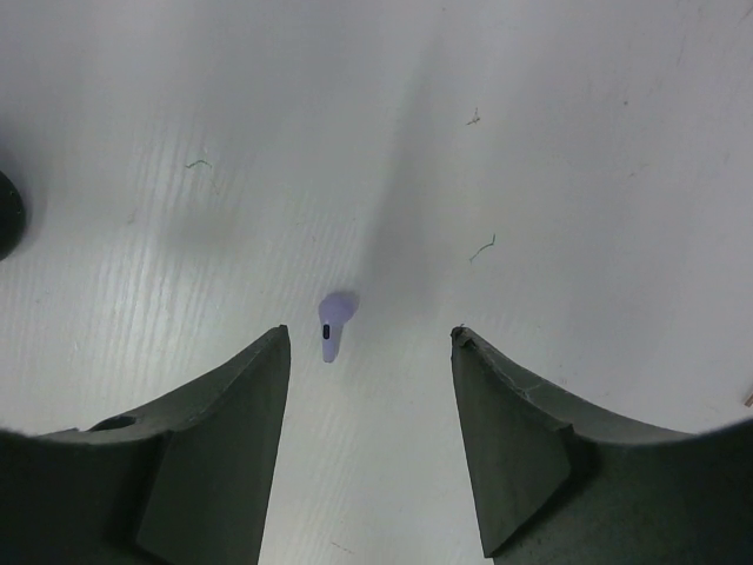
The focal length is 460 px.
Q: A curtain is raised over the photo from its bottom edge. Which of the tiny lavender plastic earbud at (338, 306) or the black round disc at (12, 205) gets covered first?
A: the tiny lavender plastic earbud
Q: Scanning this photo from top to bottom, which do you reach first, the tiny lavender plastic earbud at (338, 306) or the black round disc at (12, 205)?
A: the black round disc
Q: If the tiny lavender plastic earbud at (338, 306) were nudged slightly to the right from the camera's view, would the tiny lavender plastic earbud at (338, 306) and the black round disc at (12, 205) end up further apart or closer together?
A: further apart
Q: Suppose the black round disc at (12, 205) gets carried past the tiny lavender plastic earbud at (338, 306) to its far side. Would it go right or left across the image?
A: right
